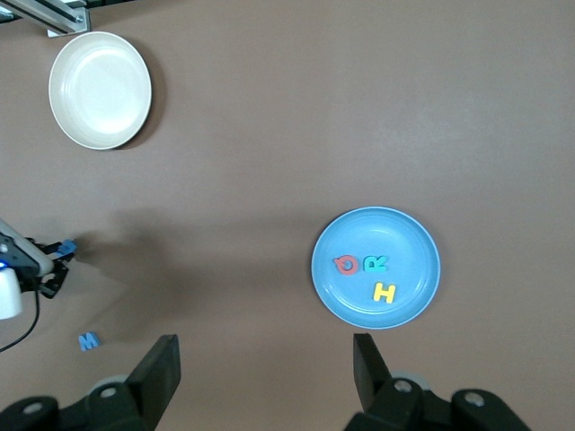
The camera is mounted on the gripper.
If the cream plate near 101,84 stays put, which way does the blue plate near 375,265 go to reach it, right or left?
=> left
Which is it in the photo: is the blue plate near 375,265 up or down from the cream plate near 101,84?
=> down
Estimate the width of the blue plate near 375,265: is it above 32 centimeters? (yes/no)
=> no
